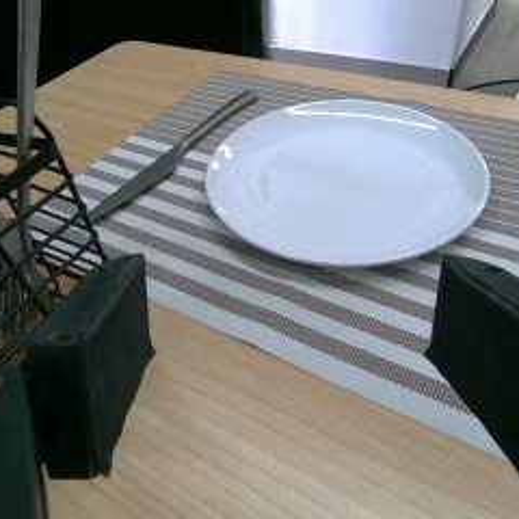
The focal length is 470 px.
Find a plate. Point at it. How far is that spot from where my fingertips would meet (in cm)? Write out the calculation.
Where the fingertips would meet: at (286, 295), depth ≈ 11.2 cm
Plate: at (347, 180), depth ≈ 35.5 cm
Ahead = object depth − fingertip depth = 35.5 − 11.2 = 24.3 cm
Right of the fingertips ≈ 6.5 cm
Down from the fingertips ≈ -6.9 cm
Straight-line distance = √(ahead² + right² + down²) = √(24.3² + 6.5² + (-6.9)²) = 26.1 cm
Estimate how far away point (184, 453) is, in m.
0.226
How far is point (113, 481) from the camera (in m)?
0.220
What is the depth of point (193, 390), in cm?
24.9
